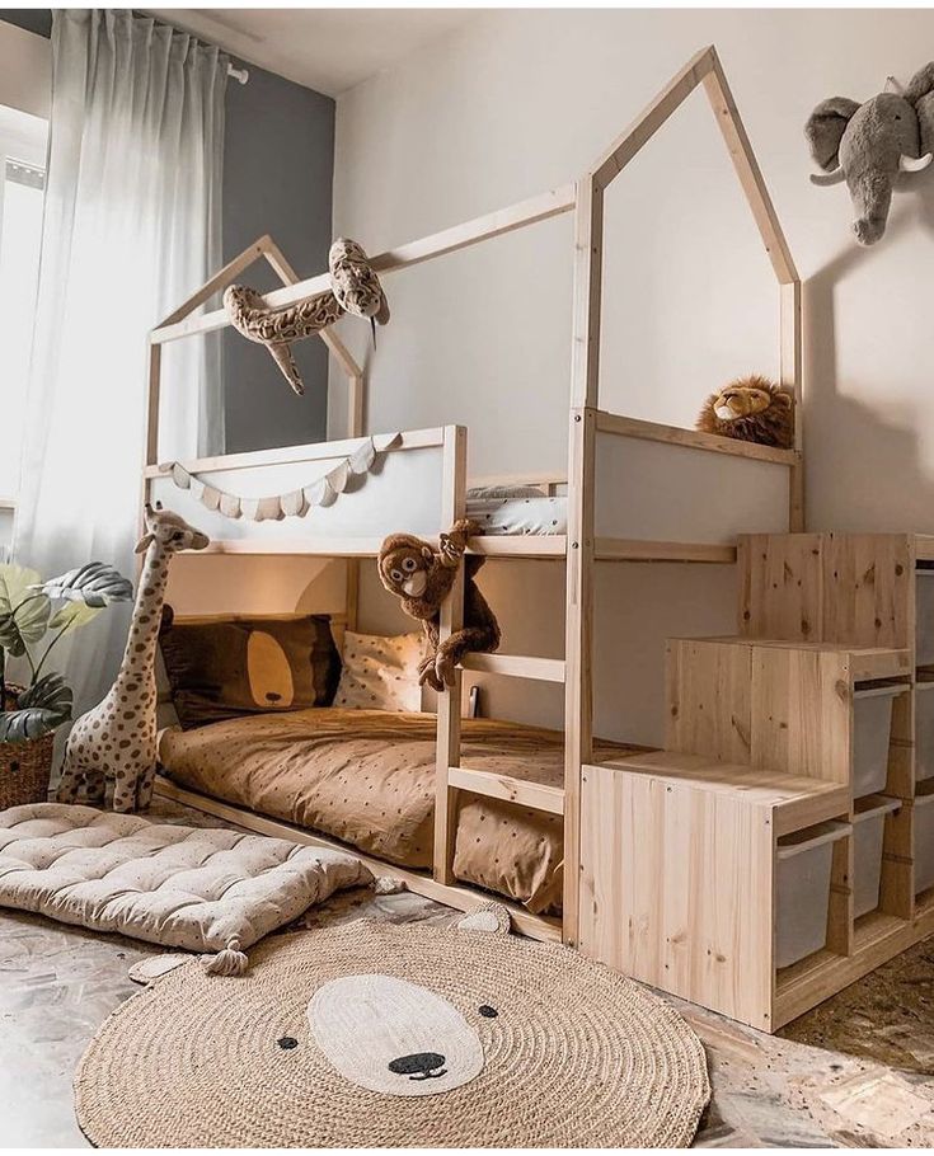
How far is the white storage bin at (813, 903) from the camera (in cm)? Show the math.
Opposite edges: (816, 827), (784, 970)
Actual size ≈ 25.6 cm
Size in pixels = √((816 - 784)² + (970 - 827)²) = 147 px
Focal length ≈ 970 px
Depth = focal length · actual size / size in pixels = 970 · 25.6 / 147 = 168.9 cm
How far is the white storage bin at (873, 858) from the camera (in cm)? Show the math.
Opposite edges: (883, 798), (858, 918)
Actual size ≈ 24.2 cm
Size in pixels = √((883 - 858)² + (918 - 798)²) = 123 px
Depth = focal length · actual size / size in pixels = 970 · 24.2 / 123 = 190.8 cm
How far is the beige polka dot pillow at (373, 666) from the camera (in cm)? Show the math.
Opposite edges: (334, 698), (421, 698)
Actual size ≈ 28.9 cm
Size in pixels = 421 - 334 = 87 px
Depth = focal length · actual size / size in pixels = 970 · 28.9 / 87 = 322.2 cm
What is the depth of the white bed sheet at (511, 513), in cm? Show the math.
Opposite edges: (466, 515), (567, 515)
Actual size ≈ 21.5 cm
Size in pixels = 567 - 466 = 101 px
Depth = focal length · actual size / size in pixels = 970 · 21.5 / 101 = 206.5 cm
